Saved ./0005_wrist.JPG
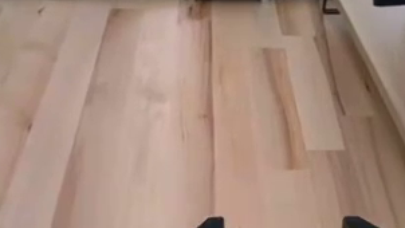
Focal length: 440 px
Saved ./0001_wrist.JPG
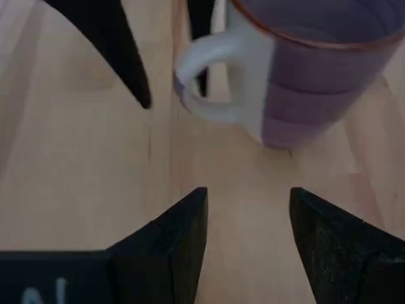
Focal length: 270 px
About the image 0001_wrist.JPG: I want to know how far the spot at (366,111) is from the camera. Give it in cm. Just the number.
21.0
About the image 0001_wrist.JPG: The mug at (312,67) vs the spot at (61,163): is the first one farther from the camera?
Nope.
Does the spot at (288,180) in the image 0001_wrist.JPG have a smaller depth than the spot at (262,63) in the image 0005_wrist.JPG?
Yep.
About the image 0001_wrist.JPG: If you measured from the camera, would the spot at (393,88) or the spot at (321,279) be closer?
spot at (321,279)
